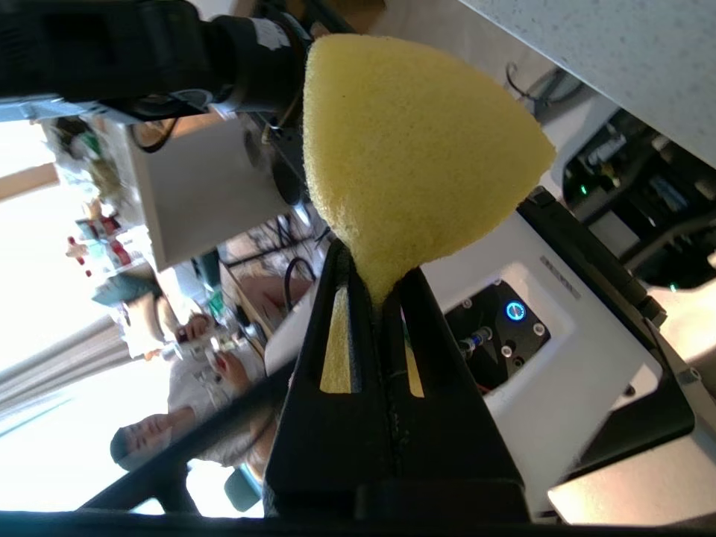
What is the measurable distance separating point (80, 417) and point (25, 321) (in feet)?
2.630

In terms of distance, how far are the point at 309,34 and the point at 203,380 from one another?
65.72 inches

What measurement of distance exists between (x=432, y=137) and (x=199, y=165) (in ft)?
4.693

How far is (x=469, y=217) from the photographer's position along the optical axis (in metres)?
0.118

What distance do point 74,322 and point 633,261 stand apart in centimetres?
380.5

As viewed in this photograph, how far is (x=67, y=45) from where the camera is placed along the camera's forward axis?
306mm

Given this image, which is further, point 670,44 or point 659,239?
point 659,239

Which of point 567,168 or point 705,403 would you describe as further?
point 567,168

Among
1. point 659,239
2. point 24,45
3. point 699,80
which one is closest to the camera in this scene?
point 699,80

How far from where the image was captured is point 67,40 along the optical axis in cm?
30.6

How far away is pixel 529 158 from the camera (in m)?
0.119

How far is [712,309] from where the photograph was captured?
0.941 m

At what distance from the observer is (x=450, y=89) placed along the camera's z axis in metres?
0.115

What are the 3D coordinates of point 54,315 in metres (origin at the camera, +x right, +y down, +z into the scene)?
(-2.267, 0.348, 3.417)

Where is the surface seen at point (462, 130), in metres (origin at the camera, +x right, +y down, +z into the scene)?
(0.024, -0.032, 0.114)

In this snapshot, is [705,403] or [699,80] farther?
[705,403]

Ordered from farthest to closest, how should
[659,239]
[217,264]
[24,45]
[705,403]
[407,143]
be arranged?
[217,264] > [659,239] > [705,403] > [24,45] > [407,143]

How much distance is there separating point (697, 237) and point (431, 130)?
40.91 inches

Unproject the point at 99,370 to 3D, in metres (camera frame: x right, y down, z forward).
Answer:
(-1.966, 0.776, 3.512)

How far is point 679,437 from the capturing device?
34.8 centimetres

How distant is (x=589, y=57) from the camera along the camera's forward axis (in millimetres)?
271

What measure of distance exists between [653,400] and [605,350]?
63mm

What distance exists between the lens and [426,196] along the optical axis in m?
0.114
